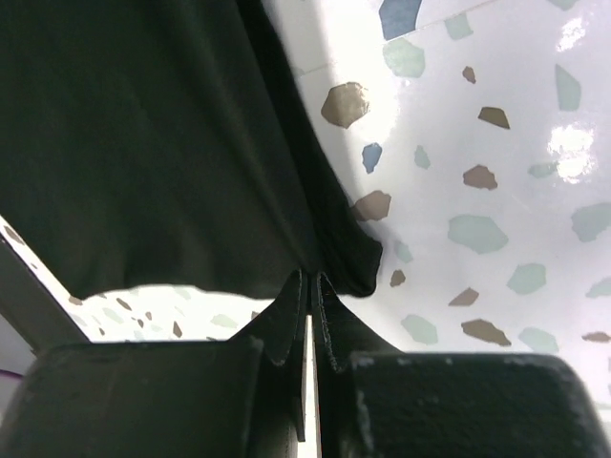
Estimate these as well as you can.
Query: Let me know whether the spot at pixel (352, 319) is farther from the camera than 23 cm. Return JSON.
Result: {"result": false}
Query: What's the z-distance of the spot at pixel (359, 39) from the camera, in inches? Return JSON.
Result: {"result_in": 4.6}
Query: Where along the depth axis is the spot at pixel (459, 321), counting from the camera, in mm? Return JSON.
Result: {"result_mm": 161}
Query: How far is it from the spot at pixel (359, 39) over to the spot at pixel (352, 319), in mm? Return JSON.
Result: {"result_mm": 85}
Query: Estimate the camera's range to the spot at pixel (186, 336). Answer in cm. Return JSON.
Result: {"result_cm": 26.3}
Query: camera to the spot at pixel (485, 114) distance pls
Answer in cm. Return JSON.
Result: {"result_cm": 11.4}
